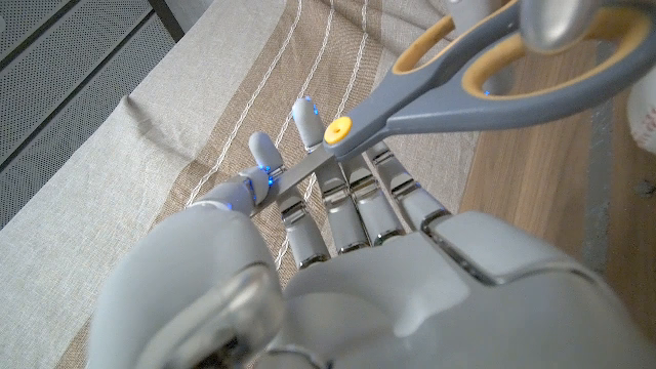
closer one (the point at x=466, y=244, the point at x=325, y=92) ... the point at x=466, y=244
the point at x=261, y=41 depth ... 25.1 in
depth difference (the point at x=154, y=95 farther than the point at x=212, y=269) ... 21.0 in
